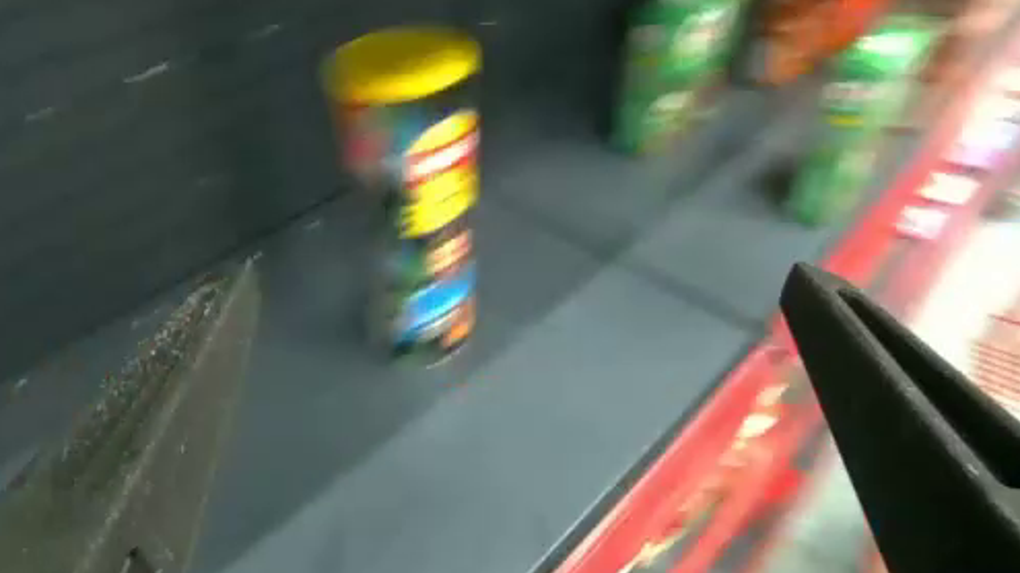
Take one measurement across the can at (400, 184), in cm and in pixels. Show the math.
Real span ≈ 19.7 cm
Endpoints: (400, 27), (400, 355)
Span in the image = 355 − 27 = 328 px
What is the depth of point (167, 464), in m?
0.086
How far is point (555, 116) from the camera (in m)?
0.665
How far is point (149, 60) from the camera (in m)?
0.369
